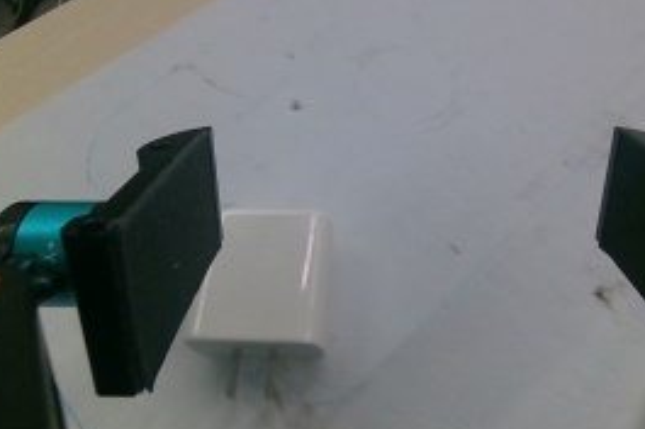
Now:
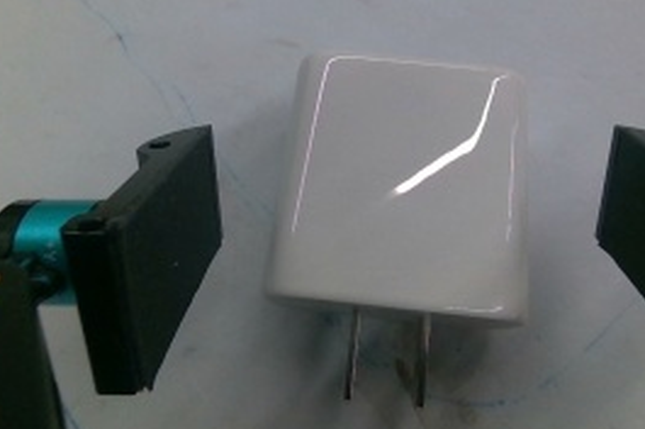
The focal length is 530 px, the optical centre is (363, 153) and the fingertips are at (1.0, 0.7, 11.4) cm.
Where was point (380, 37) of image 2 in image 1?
[268, 192]
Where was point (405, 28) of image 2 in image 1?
[283, 184]
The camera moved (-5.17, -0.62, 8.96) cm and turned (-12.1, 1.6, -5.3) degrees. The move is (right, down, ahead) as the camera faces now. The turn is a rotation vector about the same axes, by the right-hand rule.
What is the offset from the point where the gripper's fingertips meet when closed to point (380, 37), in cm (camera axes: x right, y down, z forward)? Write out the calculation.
Match in image 1: (268, 192)
Lens distortion: small
Without the rotation = (268, 192) rotated by (12.1, -1.6, 5.3) degrees = (254, 70)
Parallax in x = 254 - 380 = -126 px
Pixels from centre = 254 - 363 = -109 px
Depth = (focal length · move right - pixels from centre · move ahead) / parallax = (530 · (-5.17) - (-109) · 8.96) / (-126) = (-2740.1 - (-976.64)) / (-126) = -1763.46 / (-126) = 14.0 cm
Right of the camera = (x - centre x) · depth / focal length = (380 - 363) · 14.0 / 530 = 0.4 cm
Down from the camera = (y - centre y) · depth / focal length = (37 - 153) · 14.0 / 530 = -3.1 cm
Offset = (right, down, depth) - fingertips = (0.4, -3.1, 14.0) - (1.0, 0.7, 11.4) = (-0.6, -3.8, 2.6) cm
Is that point where the fingertips would close? no
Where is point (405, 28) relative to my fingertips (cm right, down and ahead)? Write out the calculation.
Match in image 1: (283, 184)
Lens distortion: small
Without the rotation = (283, 184) rotated by (12.1, -1.6, 5.3) degrees = (269, 63)
Parallax in x = 269 - 405 = -136 px
Pixels from centre = 269 - 363 = -94 px
Depth = (focal length · move right - pixels from centre · move ahead) / parallax = (530 · (-5.17) - (-94) · 8.96) / (-136) = (-2740.1 - (-842.24)) / (-136) = -1897.86 / (-136) = 14.0 cm
Right of the camera = (x - centre x) · depth / focal length = (405 - 363) · 14.0 / 530 = 1.1 cm
Down from the camera = (y - centre y) · depth / focal length = (28 - 153) · 14.0 / 530 = -3.3 cm
Offset = (right, down, depth) - fingertips = (1.1, -3.3, 14.0) - (1.0, 0.7, 11.4) = (0.1, -4.0, 2.6) cm
Is that point where the fingertips would close? no
